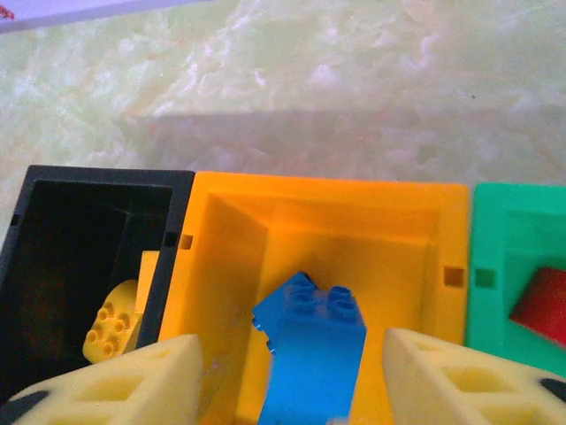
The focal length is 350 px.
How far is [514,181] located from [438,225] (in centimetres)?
9.5

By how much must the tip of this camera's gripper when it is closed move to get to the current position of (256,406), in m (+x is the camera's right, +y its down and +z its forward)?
(-0.019, 0.078, 0.110)

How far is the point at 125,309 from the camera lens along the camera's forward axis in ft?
0.75

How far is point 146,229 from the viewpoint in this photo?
0.26 m

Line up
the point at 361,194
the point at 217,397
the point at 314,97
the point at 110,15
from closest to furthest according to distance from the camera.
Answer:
the point at 361,194, the point at 217,397, the point at 314,97, the point at 110,15

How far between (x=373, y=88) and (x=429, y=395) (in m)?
0.21

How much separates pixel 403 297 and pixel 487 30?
17.8 cm

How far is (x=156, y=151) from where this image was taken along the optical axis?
11.11 inches

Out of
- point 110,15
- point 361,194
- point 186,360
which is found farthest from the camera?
point 110,15

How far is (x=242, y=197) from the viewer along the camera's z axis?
161 millimetres

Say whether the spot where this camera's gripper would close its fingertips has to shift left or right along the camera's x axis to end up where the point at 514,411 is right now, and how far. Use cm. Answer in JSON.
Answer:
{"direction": "right", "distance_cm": 3.7}

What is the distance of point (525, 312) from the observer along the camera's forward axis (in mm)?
167

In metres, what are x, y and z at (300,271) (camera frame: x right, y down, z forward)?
(0.009, 0.035, 0.207)

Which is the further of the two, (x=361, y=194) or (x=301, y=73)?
(x=301, y=73)

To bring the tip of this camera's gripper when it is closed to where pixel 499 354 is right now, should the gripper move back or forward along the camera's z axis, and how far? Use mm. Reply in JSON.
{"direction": "forward", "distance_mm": 17}

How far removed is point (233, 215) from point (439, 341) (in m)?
0.12

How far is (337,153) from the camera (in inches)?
9.08

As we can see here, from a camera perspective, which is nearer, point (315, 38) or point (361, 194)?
point (361, 194)

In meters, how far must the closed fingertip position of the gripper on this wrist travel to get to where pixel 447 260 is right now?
0.07

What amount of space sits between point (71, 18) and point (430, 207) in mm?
431

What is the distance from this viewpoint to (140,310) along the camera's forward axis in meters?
0.21

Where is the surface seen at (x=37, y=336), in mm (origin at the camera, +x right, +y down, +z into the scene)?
(-155, 77, 212)

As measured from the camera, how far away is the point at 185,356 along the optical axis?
8.1cm

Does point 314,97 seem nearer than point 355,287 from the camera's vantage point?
No

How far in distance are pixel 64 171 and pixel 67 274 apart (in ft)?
0.24

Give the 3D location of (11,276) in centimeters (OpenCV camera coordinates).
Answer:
(-15.8, 3.6, 19.6)

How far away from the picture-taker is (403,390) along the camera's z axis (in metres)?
0.08
